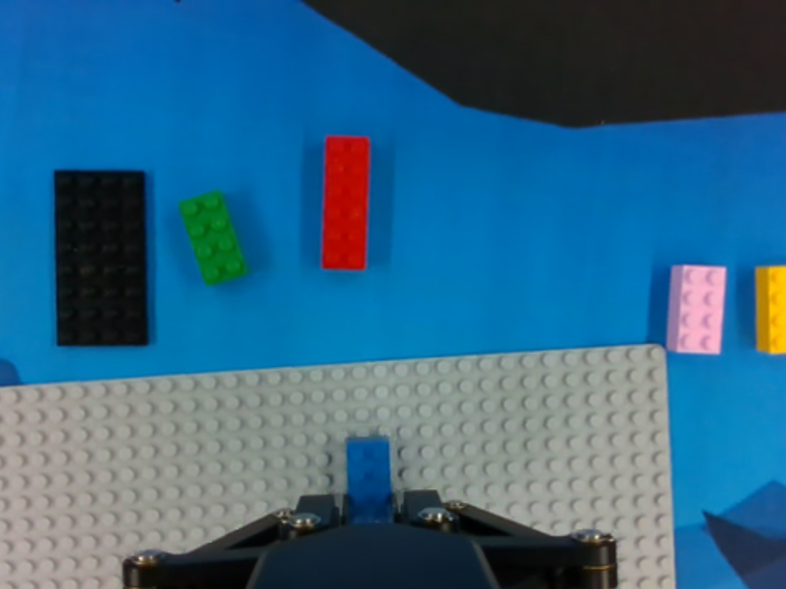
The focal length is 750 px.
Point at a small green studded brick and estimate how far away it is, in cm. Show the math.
Location: (202, 209)
Endpoints: (199, 197), (227, 280)
Span in pixels = sqrt((227 - 199)^2 + (280 - 197)^2) = 88 px
True span ≈ 3.2 cm
Depth = focal length * true span / span in pixels = 750 * 3.2 / 88 = 27.3 cm
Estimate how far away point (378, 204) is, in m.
0.281
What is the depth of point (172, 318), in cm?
28.0
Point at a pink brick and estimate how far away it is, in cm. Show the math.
Location: (699, 282)
Endpoints: (693, 353), (699, 267)
Span in pixels = sqrt((699 - 693)^2 + (353 - 267)^2) = 86 px
True span ≈ 3.2 cm
Depth = focal length * true span / span in pixels = 750 * 3.2 / 86 = 27.9 cm
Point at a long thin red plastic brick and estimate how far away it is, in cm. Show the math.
Location: (346, 187)
Endpoints: (343, 269), (348, 138)
Span in pixels = sqrt((348 - 343)^2 + (269 - 138)^2) = 131 px
True span ≈ 4.8 cm
Depth = focal length * true span / span in pixels = 750 * 4.8 / 131 = 27.5 cm
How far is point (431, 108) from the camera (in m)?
0.280
